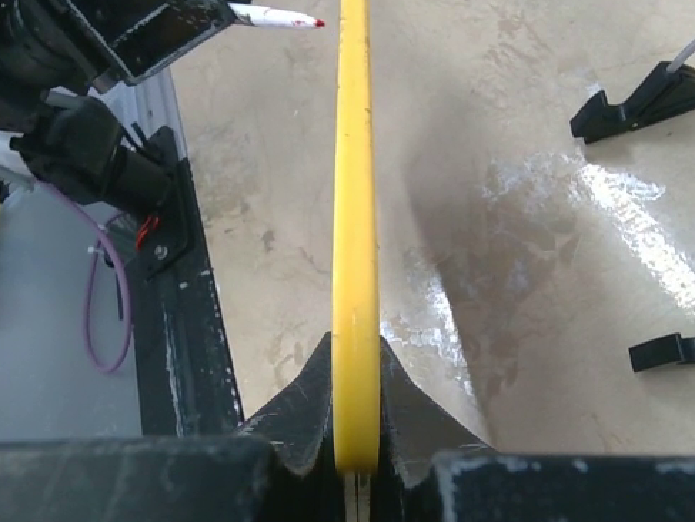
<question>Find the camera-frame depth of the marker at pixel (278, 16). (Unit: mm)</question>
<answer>282</answer>
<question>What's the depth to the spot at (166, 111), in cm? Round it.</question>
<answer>71</answer>
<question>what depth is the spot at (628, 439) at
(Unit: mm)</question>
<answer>281</answer>
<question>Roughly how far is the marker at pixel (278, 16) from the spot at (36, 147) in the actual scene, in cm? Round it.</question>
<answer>32</answer>
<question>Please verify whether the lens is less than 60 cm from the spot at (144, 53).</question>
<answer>yep</answer>
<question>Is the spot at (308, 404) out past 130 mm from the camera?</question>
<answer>nope</answer>
